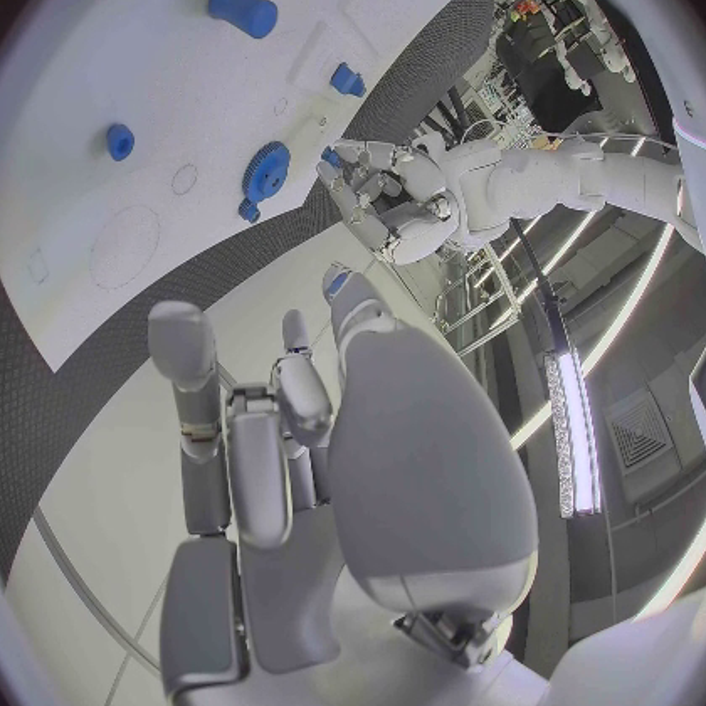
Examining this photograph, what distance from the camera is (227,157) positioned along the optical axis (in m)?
0.157

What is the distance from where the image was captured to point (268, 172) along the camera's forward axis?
7.92 inches

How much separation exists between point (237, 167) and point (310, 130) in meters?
0.101

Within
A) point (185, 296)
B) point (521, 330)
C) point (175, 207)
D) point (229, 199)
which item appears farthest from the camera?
point (521, 330)

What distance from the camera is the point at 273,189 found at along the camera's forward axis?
0.223 meters

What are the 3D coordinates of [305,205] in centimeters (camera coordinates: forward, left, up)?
(39.3, 9.1, 22.4)

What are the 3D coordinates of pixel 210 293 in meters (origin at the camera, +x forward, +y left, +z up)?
(0.313, 0.223, 0.077)

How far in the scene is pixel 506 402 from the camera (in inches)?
78.73

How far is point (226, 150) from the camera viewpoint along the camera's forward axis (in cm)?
15.0

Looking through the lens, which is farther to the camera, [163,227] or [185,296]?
[185,296]

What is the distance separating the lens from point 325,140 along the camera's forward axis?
0.860ft

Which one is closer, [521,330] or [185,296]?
[185,296]

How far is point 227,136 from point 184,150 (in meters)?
0.041

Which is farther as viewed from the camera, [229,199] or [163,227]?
[229,199]

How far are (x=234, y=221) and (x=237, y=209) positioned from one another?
0.016m

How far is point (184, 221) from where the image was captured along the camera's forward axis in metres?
0.164

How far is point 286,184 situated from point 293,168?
22mm

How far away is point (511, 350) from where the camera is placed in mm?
2201

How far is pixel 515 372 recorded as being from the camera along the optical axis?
2066 millimetres

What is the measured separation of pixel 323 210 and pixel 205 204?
0.369 metres

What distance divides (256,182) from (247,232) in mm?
103

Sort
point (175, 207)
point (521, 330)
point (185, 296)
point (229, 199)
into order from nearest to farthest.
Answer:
1. point (175, 207)
2. point (229, 199)
3. point (185, 296)
4. point (521, 330)

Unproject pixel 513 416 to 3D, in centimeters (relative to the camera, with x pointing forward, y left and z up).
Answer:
(187.7, -159.8, -48.6)
